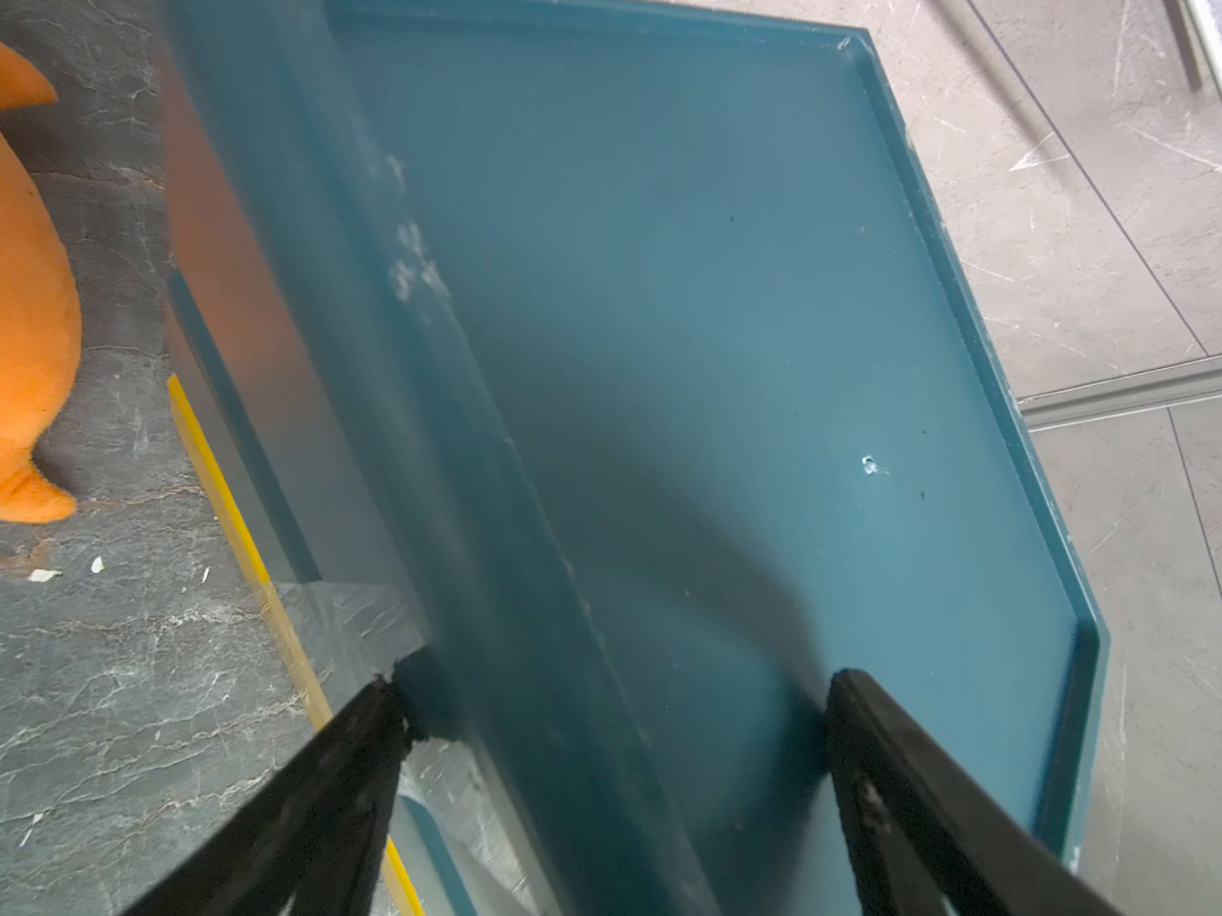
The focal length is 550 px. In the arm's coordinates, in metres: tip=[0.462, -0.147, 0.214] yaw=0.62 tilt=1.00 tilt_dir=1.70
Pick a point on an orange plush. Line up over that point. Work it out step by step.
Orange plush: pixel (4, 363)
Going straight down, the gripper lands at: (614, 713)
Offset right in the picture ~ -0.126 m
Offset up in the picture ~ 0.088 m
Picture right, in the arm's axes = (cos(yaw), sin(yaw)) = (cos(0.62), sin(0.62)) = (0.814, 0.581)
Picture up, in the arm's axes = (-sin(yaw), cos(yaw)) = (-0.581, 0.814)
Move = offset right * picture right + offset up * picture up = -0.126 * (0.814, 0.581) + 0.088 * (-0.581, 0.814) = (-0.154, -0.002) m
Target = tip + move = (0.462, -0.147) + (-0.154, -0.002) = (0.308, -0.149) m
Length of the move = sqrt((-0.154)**2 + (-0.002)**2) = 0.154 m
Already lined up (within 0.02 m)? 0.154 >= 0.02, so no
